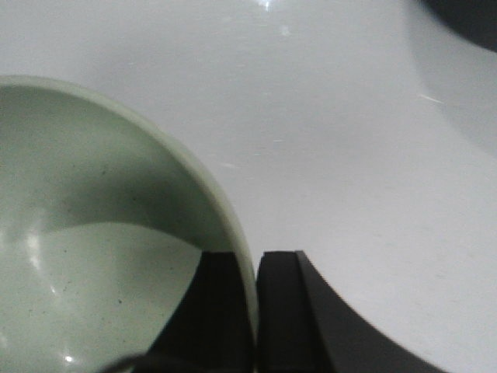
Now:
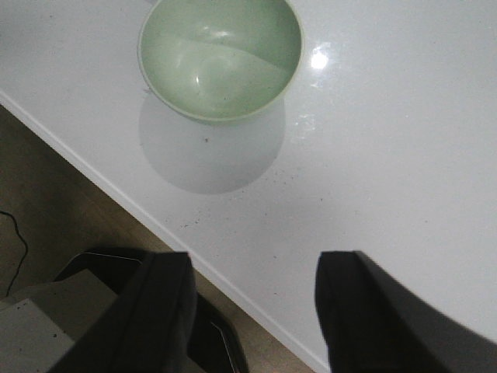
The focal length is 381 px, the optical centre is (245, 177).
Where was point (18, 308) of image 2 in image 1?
out of view
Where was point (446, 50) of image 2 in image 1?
[277, 145]
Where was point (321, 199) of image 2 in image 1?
out of view
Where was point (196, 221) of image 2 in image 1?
out of view
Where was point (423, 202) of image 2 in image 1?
out of view
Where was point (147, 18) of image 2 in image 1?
out of view
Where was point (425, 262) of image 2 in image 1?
out of view
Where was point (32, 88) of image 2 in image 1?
out of view
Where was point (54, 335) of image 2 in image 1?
out of view
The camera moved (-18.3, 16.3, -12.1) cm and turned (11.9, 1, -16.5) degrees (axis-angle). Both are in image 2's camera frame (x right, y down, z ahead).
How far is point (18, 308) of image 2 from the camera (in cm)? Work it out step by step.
Same point in image 1: out of view, so can't triangulate
Depth ≈ 66.8 cm
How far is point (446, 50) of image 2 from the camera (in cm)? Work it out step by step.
Same point in image 1: (277, 145)
Lens distortion: small
With the camera's turn undone = (277, 145) rotated by (-11.9, -1, 16.5) degrees = (267, 233)
Shift in y = 233 − 50 = 183 px
Pixels from centre = 233 − 177 = 56 px
Depth = (focal length × move down − pixels from centre × move ahead) / shift = (381 × 16.3 − 56 × (-12.1)) / 183 = (6210.3 − (-677.6)) / 183 = 6887.9 / 183 = 37.6 cm
